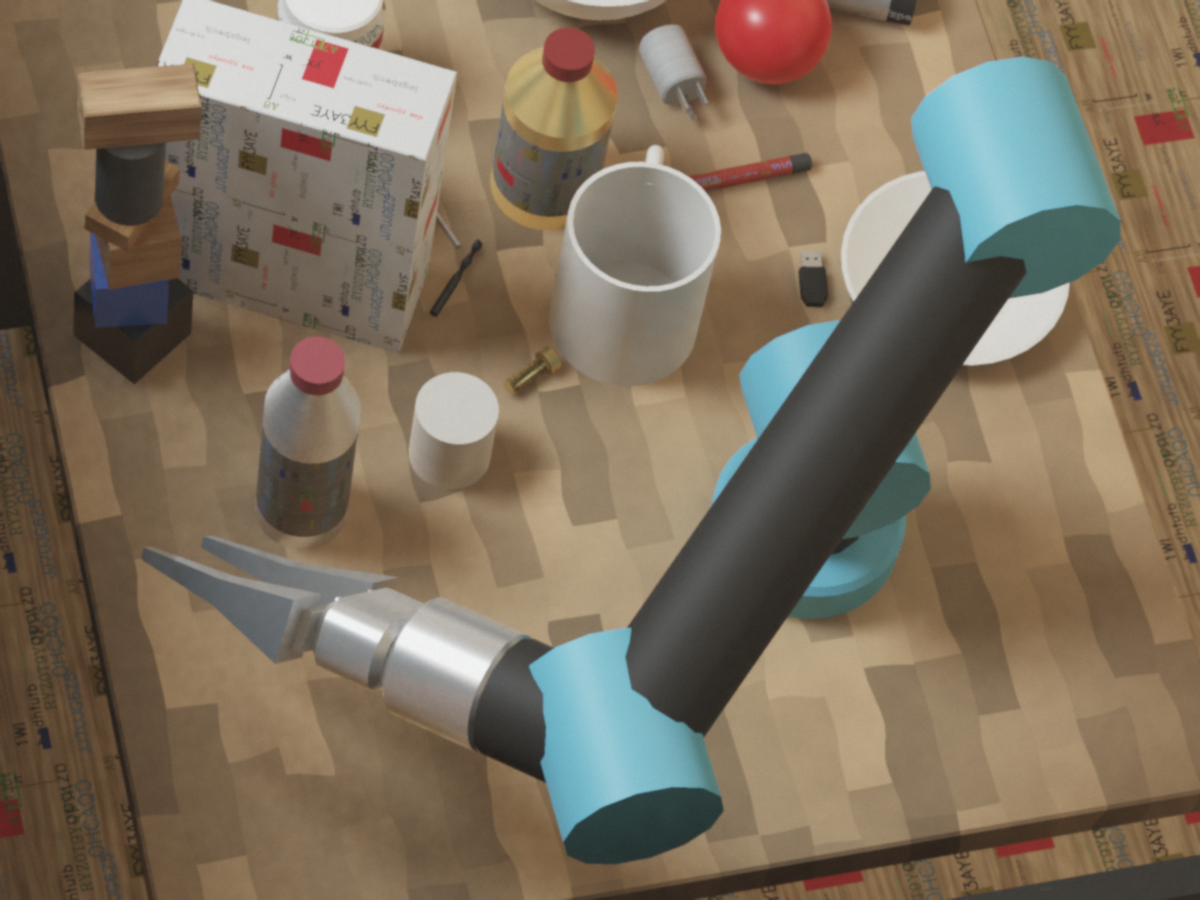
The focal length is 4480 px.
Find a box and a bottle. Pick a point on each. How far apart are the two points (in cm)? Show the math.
Box: at (307, 173), depth ≈ 252.4 cm
Bottle: at (552, 129), depth ≈ 262.8 cm
Offset across the image ≈ 14.1 cm
Depth offset = 262.8 - 252.4 = 10.4 cm
Total distance = √(offset across the image² + depth offset²) = √(14.1² + 10.4²) = 17.5 cm
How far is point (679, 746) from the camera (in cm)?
228.7
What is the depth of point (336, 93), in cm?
249.8
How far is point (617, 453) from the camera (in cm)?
264.1
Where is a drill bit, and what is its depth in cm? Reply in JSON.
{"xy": [454, 280], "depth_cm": 268.3}
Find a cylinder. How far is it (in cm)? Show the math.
Pixel: (130, 182)
Edges: (95, 184), (163, 184)
Span in the image = 163 - 95 = 68 px
Physical span ≈ 3.8 cm
Depth = focal length × physical span / span in the image = 4480 × 3.8 / 68 = 250.4 cm
